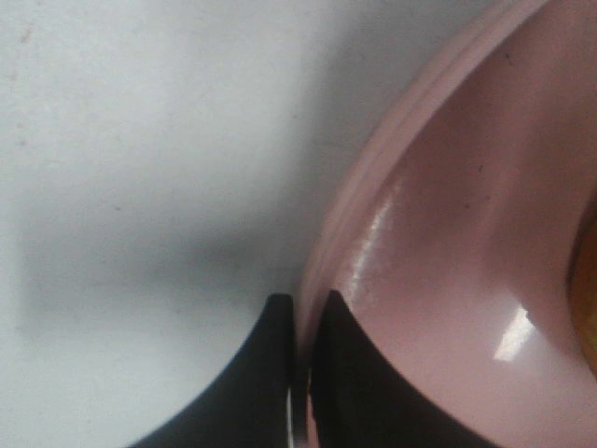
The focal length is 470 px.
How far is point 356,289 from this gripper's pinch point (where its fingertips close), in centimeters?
1.8

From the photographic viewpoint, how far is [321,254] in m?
0.12

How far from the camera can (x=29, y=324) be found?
119 millimetres

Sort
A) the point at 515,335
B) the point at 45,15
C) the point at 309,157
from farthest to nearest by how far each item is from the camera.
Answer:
the point at 515,335, the point at 309,157, the point at 45,15

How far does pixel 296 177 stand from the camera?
11.7 centimetres

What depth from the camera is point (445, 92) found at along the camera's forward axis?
111mm

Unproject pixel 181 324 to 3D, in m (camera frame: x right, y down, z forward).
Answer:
(-0.032, 0.032, 0.127)

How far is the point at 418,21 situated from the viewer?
4.27 inches

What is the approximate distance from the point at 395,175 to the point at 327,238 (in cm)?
2.4

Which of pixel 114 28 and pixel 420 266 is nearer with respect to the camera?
pixel 114 28

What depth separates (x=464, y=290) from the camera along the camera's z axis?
13.3 cm

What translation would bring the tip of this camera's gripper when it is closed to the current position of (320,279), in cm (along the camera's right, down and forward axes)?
(0.5, -1.2, 0.1)

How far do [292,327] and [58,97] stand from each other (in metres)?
0.07

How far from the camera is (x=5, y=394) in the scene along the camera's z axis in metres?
0.12

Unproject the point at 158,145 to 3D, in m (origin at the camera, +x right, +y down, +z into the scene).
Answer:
(-0.032, -0.014, 0.108)

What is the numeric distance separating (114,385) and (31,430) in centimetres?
2.7

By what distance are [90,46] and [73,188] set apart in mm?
32

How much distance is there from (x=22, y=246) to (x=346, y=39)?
0.294 feet

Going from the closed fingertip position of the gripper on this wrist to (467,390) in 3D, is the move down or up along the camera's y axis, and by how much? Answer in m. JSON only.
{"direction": "down", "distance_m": 0.025}

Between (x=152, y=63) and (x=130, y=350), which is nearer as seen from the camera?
(x=152, y=63)

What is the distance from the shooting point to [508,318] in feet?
0.46

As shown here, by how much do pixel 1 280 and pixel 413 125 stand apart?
10.6cm

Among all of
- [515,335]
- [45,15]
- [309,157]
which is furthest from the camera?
[515,335]

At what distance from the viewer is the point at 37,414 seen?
12.9 cm

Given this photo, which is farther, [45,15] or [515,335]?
[515,335]

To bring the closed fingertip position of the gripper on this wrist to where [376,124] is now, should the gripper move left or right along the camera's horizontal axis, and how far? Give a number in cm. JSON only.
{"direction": "right", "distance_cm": 1.9}

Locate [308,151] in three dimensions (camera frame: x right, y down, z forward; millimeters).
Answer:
(2, -13, 115)
